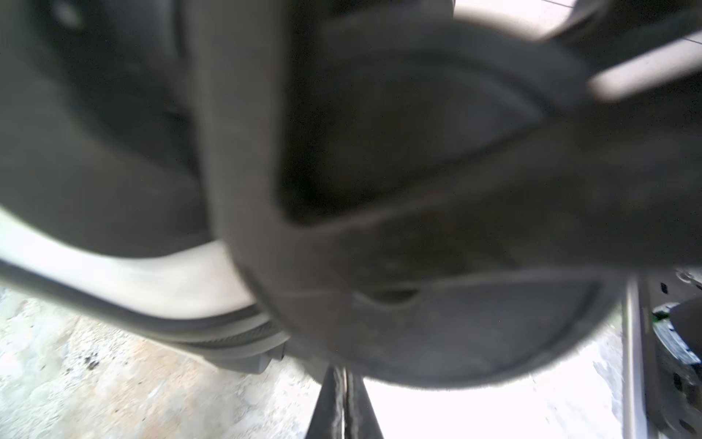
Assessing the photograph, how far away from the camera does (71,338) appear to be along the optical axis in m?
0.175

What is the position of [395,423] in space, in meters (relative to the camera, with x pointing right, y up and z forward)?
(0.039, -0.124, 0.171)

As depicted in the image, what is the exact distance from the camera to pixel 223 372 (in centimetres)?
17.5

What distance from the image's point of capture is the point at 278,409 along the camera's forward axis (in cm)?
16.6

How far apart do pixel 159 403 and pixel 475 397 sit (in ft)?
0.736

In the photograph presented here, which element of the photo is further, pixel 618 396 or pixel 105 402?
pixel 618 396

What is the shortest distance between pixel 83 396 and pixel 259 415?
0.371ft

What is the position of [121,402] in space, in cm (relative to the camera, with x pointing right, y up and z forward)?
(-14.1, -10.2, 15.8)

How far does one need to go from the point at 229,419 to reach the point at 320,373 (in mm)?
64

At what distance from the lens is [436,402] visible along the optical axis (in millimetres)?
183

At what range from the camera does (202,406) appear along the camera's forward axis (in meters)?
0.161

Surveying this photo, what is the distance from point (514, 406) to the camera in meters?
0.189

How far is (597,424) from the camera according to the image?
0.189m

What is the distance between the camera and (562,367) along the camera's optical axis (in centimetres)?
21.4

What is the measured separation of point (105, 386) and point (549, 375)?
336 millimetres
